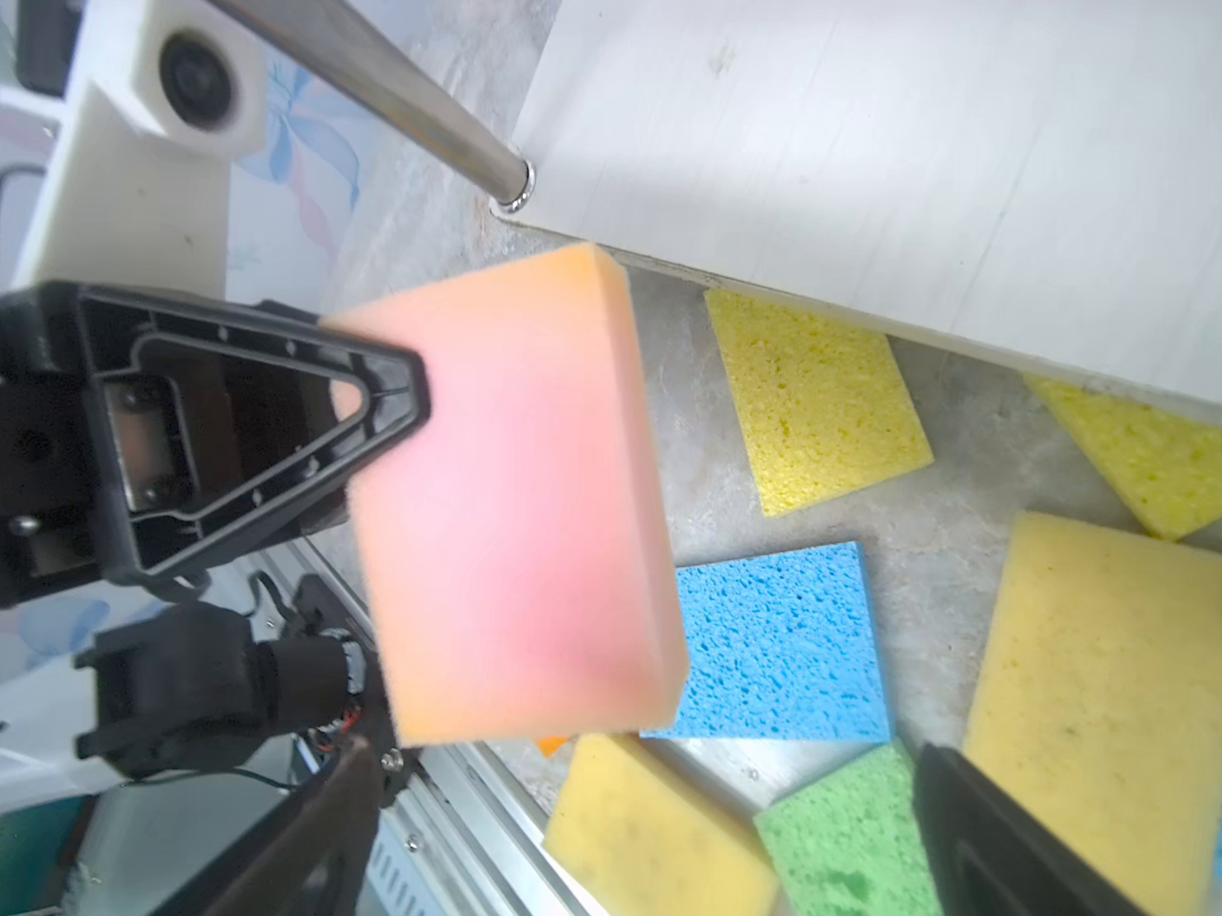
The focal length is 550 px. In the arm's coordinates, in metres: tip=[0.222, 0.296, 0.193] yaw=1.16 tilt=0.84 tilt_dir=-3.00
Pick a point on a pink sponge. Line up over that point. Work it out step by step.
Pink sponge: pixel (512, 499)
Going straight down, the gripper lands at: (856, 673)
Offset right in the picture ≈ -0.038 m
Offset up in the picture ≈ 0.048 m
Picture right, in the arm's axes = (cos(yaw), sin(yaw)) = (cos(1.16), sin(1.16)) = (0.399, 0.917)
Picture up, in the arm's axes = (-sin(yaw), cos(yaw)) = (-0.917, 0.399)
Move = offset right × picture right + offset up × picture up = -0.038 × (0.399, 0.917) + 0.048 × (-0.917, 0.399) = (-0.059, -0.016) m
New position = tip + move = (0.222, 0.296) + (-0.059, -0.016) = (0.163, 0.280) m
Length of the move = √((-0.059)² + (-0.016)²) = 0.061 m
Lined up before moving (within 0.02 m)? 0.061 ≥ 0.02, so no
